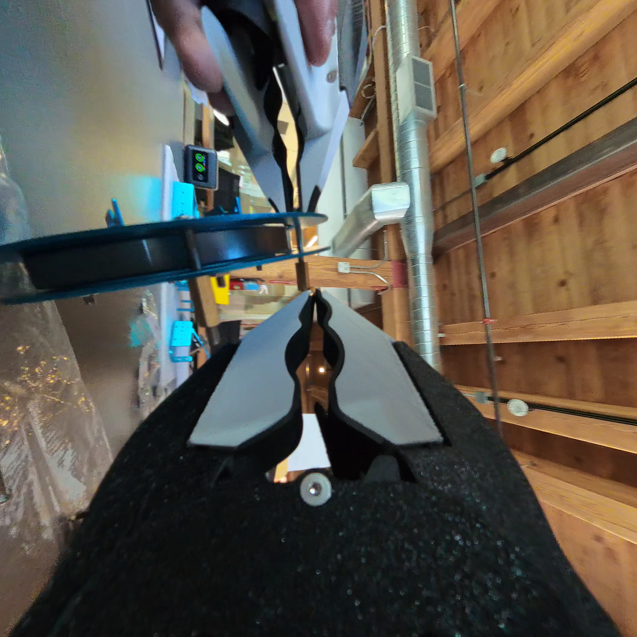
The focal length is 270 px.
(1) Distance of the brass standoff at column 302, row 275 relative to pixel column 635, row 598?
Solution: 338 cm
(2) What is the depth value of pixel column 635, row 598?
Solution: 184 cm
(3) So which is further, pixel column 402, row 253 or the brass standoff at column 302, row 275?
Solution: Pixel column 402, row 253
